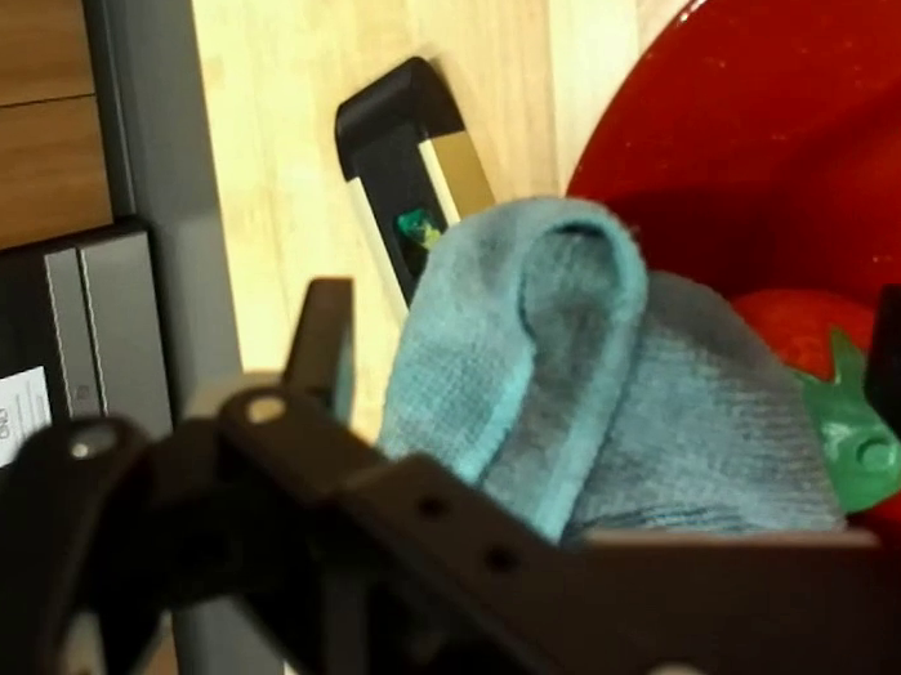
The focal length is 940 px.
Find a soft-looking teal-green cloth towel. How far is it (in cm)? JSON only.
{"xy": [590, 387], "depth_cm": 15.0}
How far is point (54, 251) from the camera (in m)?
2.298
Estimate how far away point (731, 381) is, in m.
0.153
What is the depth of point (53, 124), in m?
2.320
